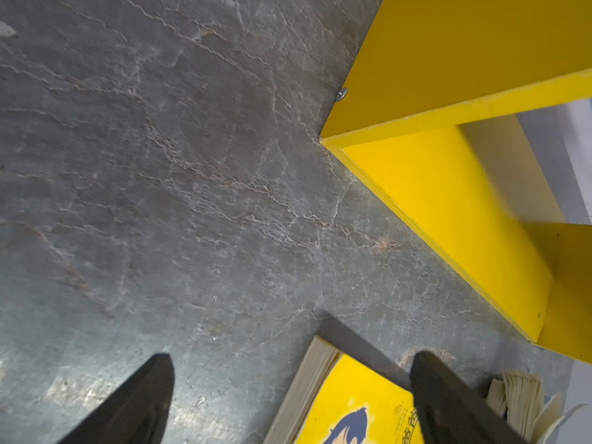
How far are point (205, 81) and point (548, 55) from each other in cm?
15.1

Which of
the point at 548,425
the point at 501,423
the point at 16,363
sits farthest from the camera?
the point at 548,425

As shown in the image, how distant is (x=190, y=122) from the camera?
0.494 feet

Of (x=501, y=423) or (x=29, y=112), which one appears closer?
(x=501, y=423)

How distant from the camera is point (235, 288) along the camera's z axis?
0.571 feet

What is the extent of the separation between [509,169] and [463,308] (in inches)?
6.91

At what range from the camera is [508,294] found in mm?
377

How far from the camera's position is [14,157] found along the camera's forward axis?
113 millimetres

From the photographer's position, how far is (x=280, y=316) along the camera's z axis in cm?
19.5

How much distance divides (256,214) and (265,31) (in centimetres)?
10.7

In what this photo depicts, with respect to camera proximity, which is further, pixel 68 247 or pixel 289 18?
pixel 289 18

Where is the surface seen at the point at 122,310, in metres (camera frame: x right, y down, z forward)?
(-0.088, 0.042, 0.140)

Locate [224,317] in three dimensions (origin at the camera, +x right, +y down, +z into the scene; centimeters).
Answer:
(-4.3, 5.4, 17.1)

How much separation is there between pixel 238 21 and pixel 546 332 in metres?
0.585

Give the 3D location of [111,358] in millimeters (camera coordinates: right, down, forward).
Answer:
(-93, 64, 140)

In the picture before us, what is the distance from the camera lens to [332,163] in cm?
20.9

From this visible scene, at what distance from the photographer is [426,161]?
0.843ft

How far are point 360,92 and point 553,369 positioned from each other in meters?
0.663

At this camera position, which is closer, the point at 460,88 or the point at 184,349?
the point at 460,88

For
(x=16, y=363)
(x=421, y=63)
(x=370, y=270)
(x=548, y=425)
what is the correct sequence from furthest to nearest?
(x=548, y=425), (x=370, y=270), (x=421, y=63), (x=16, y=363)

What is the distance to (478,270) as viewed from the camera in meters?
0.329

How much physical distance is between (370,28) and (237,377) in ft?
0.844

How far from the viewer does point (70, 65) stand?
0.393 ft
